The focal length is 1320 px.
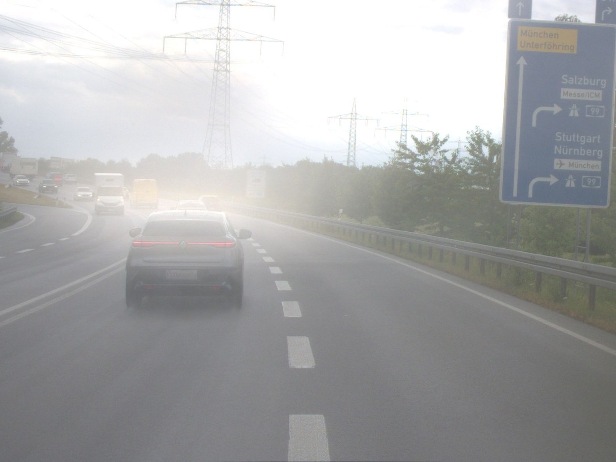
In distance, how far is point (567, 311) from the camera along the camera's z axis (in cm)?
2006

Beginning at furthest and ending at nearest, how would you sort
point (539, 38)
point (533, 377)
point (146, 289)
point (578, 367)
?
point (539, 38) → point (146, 289) → point (578, 367) → point (533, 377)

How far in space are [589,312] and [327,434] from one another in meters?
11.1

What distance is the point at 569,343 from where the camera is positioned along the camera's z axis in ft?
50.2

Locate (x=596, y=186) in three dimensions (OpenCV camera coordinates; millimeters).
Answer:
(7245, -1097, 33065)

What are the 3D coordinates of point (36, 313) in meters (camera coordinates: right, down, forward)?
(-3.90, 1.18, 18.98)

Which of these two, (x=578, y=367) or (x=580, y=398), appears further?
(x=578, y=367)

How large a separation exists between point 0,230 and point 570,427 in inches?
2160

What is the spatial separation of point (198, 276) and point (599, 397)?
8703mm

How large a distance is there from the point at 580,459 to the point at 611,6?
26.4 meters

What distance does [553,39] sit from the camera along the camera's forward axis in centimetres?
3288

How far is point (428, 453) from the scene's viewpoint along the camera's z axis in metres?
8.30

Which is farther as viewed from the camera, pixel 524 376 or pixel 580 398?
pixel 524 376

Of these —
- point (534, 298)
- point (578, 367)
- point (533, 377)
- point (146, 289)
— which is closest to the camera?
point (533, 377)

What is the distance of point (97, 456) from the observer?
811 cm

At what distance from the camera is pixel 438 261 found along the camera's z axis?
36.0 m

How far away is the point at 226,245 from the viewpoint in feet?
61.6

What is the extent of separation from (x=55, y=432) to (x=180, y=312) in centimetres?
959

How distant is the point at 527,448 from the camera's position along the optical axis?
27.9ft

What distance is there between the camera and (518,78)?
3302 centimetres

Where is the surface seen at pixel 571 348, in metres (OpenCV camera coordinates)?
(2.95, 1.30, 14.72)

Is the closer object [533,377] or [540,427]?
[540,427]

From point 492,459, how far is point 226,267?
35.1 feet
